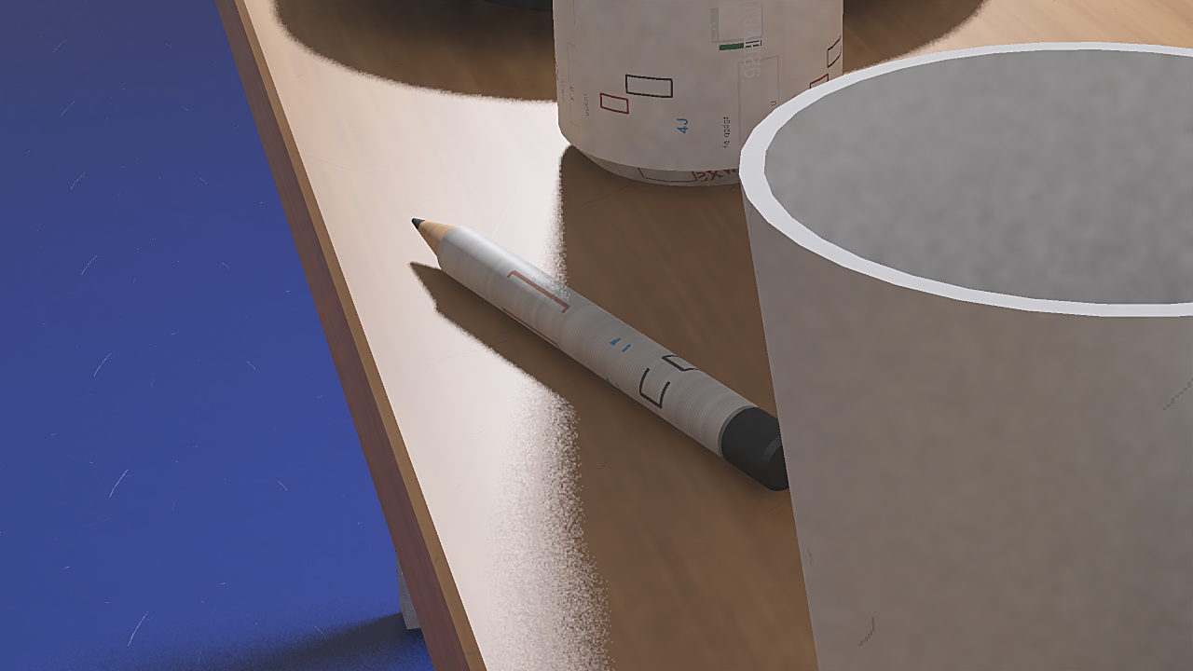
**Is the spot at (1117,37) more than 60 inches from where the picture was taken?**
No.

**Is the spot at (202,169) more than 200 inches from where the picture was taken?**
No.

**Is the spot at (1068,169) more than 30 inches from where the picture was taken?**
No.

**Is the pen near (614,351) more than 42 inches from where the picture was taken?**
No.

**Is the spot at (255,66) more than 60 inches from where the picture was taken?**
No.

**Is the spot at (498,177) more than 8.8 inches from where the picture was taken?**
Yes.

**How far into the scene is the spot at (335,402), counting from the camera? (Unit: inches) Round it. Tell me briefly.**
Somewhere near 98 inches.

